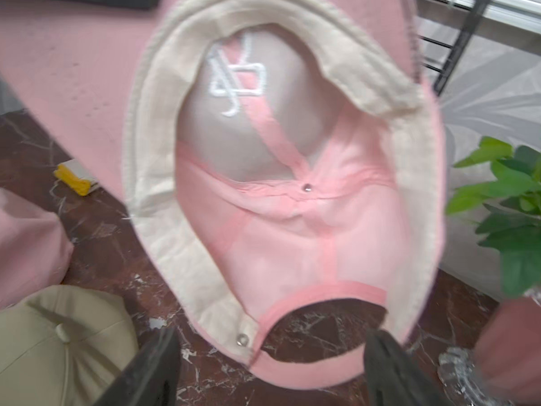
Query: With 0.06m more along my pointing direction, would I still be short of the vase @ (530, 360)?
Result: yes
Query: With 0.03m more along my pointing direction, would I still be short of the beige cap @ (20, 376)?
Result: yes
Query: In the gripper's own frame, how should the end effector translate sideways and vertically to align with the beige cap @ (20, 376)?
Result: left: 180mm, down: 134mm
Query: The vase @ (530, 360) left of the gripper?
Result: no
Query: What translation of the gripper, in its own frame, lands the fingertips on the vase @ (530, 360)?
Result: right: 254mm, down: 202mm, forward: 127mm
